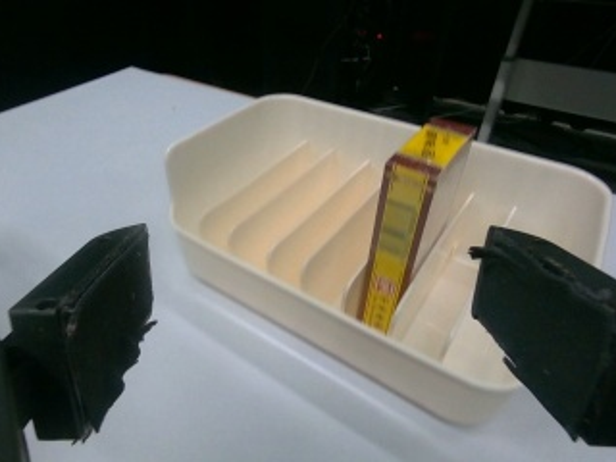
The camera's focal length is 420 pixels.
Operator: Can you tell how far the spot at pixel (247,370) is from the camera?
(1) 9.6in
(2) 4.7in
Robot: (1) 9.6in
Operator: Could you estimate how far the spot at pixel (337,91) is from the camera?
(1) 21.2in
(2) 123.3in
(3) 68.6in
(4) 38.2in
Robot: (3) 68.6in
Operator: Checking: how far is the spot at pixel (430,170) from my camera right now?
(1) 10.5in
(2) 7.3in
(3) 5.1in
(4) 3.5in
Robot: (2) 7.3in
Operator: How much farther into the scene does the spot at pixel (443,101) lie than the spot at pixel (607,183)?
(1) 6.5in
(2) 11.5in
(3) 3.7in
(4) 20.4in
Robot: (4) 20.4in
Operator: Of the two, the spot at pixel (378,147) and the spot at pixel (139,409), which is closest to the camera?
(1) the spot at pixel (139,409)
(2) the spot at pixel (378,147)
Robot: (1) the spot at pixel (139,409)
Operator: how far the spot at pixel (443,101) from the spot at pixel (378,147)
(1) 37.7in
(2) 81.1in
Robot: (2) 81.1in
